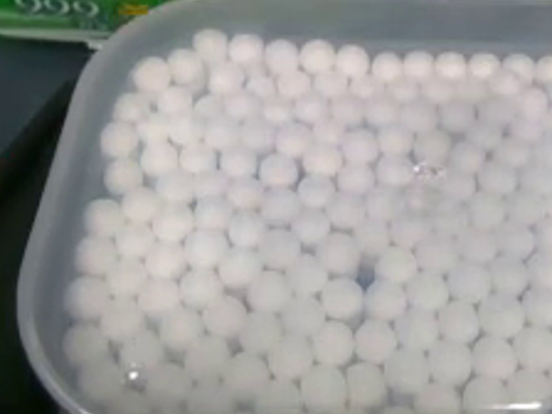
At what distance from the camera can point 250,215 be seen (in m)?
0.087

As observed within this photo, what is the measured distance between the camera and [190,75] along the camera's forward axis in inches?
3.77

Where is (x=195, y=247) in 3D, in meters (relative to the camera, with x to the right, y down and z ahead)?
(-0.008, 0.004, 0.085)

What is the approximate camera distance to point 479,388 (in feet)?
0.253

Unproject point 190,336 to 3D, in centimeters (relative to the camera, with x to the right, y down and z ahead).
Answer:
(-0.8, 1.2, 8.1)

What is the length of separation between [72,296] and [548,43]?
0.062 metres

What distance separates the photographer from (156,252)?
0.085 meters

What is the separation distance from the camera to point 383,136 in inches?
3.60

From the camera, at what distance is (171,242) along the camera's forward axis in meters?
0.086

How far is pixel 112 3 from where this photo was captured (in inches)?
12.06

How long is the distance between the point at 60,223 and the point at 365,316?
0.032 m

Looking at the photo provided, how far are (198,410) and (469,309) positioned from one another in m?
0.027

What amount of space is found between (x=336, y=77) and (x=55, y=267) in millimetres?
37

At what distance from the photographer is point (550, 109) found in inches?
3.66

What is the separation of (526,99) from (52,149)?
56 mm

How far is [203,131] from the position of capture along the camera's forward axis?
92 millimetres

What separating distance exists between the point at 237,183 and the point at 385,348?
0.024 meters

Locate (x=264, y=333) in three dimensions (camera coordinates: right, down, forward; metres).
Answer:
(-0.001, 0.012, 0.081)
